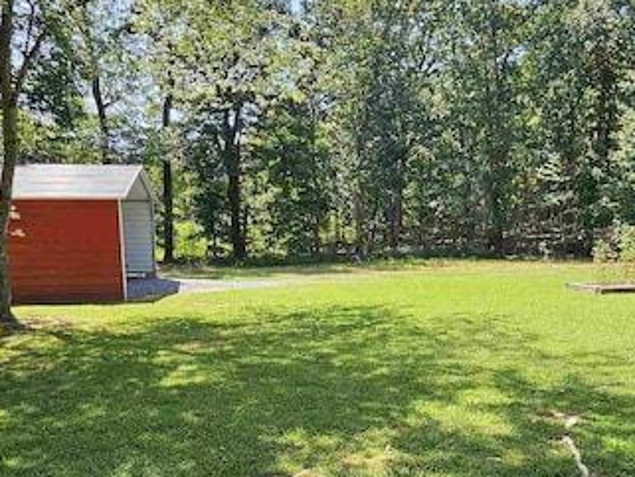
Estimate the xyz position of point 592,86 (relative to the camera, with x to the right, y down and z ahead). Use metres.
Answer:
(11.16, -6.07, 23.71)

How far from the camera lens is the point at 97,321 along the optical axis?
356 inches

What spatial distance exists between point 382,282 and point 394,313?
5.94 m

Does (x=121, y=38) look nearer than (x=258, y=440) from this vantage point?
No

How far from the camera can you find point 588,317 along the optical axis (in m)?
7.55

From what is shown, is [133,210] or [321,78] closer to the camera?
[133,210]

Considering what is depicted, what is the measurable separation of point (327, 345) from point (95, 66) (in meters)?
6.32

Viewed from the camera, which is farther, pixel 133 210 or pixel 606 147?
pixel 606 147

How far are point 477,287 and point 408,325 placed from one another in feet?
15.7

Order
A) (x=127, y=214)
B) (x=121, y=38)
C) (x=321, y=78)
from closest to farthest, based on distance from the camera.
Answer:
(x=121, y=38), (x=127, y=214), (x=321, y=78)

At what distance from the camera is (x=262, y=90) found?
1034cm

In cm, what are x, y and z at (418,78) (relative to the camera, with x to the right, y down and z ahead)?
(444, -682, 2592)

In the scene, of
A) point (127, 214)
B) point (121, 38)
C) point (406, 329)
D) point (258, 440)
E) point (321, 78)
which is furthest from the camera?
point (321, 78)

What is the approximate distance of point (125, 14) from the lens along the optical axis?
990 cm

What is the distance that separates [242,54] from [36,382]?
6.39 metres

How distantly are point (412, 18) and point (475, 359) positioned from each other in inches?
946

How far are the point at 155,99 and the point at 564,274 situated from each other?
11.3 m

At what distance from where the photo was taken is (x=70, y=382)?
5.29 metres

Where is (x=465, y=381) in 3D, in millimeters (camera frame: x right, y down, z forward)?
(1255, 1208, 4745)

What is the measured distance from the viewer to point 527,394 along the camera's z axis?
4286 mm

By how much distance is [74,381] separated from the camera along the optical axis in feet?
17.6

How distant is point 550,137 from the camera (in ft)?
79.0

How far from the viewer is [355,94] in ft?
82.6
